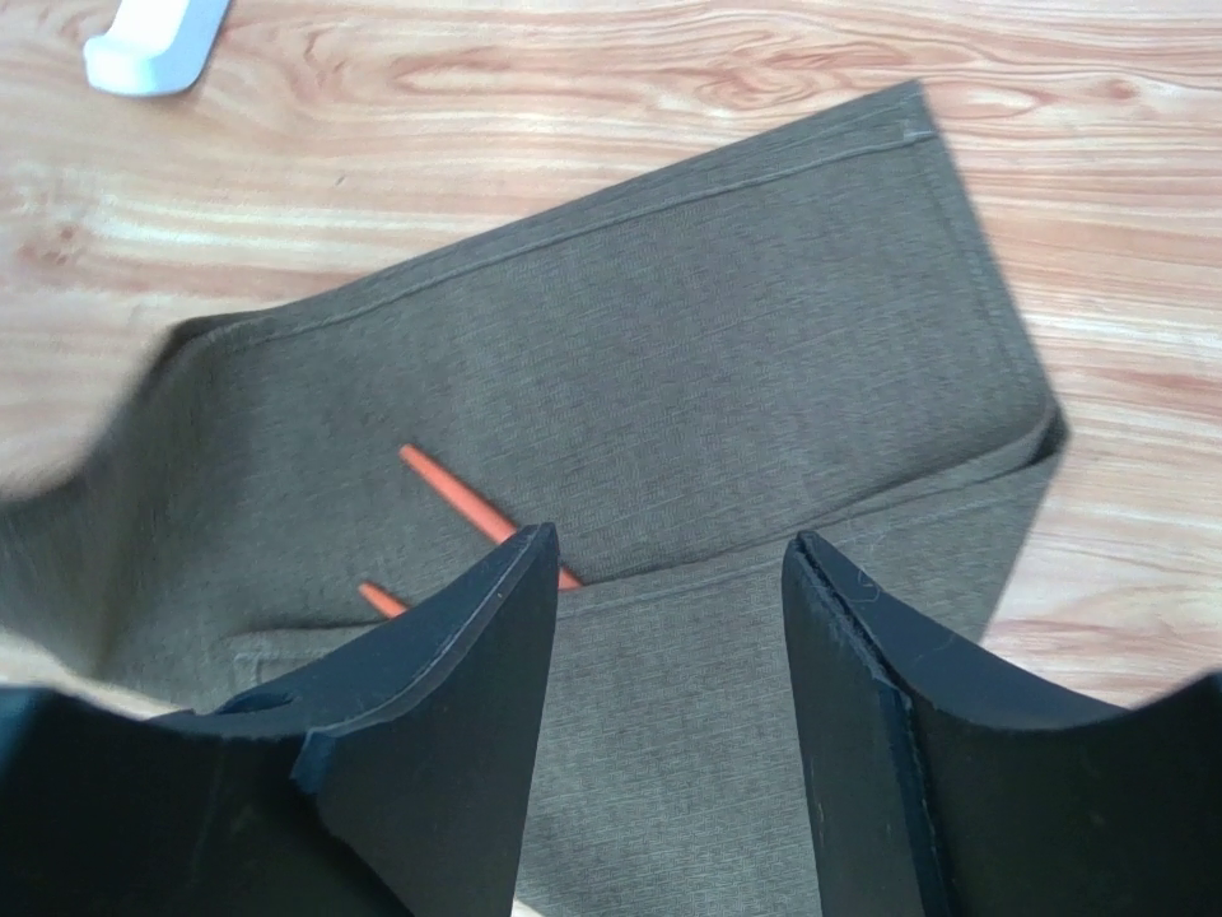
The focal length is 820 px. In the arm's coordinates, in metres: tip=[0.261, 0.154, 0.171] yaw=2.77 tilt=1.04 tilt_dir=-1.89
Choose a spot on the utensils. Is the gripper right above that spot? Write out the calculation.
Utensils: pixel (461, 497)
Spot straight below the gripper: (715, 567)
Offset right in the picture ≈ -0.096 m
Offset up in the picture ≈ 0.028 m
Picture right, in the arm's axes = (cos(yaw), sin(yaw)) = (cos(2.77), sin(2.77)) = (-0.932, 0.363)
Picture up, in the arm's axes = (-sin(yaw), cos(yaw)) = (-0.363, -0.932)
Move = offset right * picture right + offset up * picture up = -0.096 * (-0.932, 0.363) + 0.028 * (-0.363, -0.932) = (0.079, -0.061) m
Goal = tip + move = (0.261, 0.154) + (0.079, -0.061) = (0.340, 0.093) m
Distance to move = sqrt(0.079^2 + (-0.061)^2) = 0.100 m
Lined up (within 0.02 m)? 0.100 >= 0.02, so no
